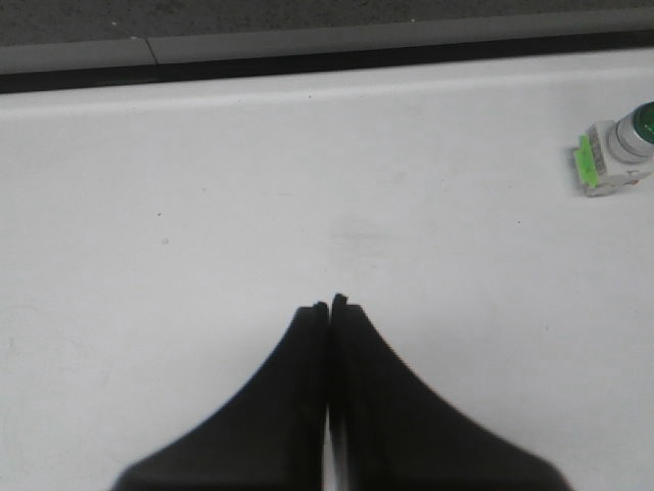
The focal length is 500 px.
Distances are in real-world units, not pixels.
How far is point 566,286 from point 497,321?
0.174 ft

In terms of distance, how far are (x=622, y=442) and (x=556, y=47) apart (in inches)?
10.84

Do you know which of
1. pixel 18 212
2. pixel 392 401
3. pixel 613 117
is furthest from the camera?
pixel 613 117

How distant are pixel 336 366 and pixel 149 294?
0.790ft

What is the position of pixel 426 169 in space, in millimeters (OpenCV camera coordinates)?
(69, -37, 350)

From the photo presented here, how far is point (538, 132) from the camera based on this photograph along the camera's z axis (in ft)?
1.187

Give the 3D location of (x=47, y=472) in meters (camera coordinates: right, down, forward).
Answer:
(-0.157, 0.140, 0.283)

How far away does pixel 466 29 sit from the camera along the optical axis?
1.150ft

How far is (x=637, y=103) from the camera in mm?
371

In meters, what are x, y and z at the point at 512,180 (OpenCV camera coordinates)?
(0.128, -0.029, 0.350)

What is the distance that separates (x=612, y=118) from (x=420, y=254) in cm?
17.8

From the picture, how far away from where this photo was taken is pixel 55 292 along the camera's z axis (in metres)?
0.312

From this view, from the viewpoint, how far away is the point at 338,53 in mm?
372

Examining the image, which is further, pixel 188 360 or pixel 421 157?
pixel 421 157

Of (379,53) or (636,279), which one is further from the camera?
(379,53)

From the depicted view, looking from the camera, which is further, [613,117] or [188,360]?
[613,117]

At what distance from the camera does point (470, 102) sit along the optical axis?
1.203 ft

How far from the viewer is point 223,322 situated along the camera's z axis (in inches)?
12.29

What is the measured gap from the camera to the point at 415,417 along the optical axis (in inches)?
2.77

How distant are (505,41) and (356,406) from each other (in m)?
0.367

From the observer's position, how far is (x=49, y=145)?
0.341m

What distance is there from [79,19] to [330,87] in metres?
0.164

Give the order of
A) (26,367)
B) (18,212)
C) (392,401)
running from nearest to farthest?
(392,401) < (26,367) < (18,212)
